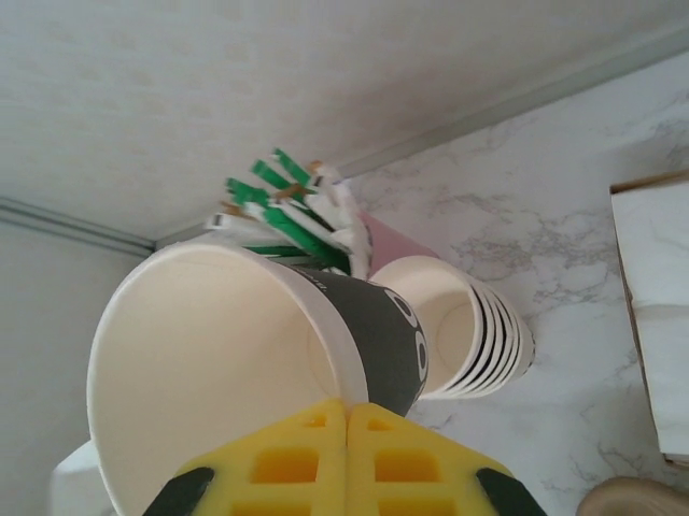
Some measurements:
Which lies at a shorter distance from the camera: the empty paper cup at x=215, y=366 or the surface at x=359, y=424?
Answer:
the surface at x=359, y=424
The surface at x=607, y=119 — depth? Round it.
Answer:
40 cm
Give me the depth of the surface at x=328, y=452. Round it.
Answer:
7 cm
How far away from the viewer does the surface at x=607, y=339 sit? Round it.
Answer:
36 cm
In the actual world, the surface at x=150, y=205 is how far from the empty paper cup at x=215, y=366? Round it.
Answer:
63 cm
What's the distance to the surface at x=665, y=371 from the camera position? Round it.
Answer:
29 cm
